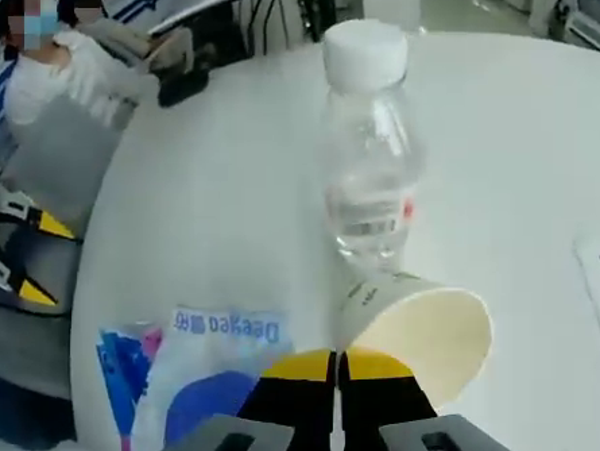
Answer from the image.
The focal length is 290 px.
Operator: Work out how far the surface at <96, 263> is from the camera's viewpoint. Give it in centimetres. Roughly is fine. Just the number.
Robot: 29
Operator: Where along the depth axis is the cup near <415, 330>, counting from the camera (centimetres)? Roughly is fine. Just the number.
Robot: 10
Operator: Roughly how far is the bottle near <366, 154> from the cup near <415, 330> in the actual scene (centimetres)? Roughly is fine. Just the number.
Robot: 7
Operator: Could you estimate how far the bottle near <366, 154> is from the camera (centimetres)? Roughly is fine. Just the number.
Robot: 11
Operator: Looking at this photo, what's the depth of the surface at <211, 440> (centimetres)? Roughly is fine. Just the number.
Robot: 5
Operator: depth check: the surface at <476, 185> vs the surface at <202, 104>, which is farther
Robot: surface at <202, 104>
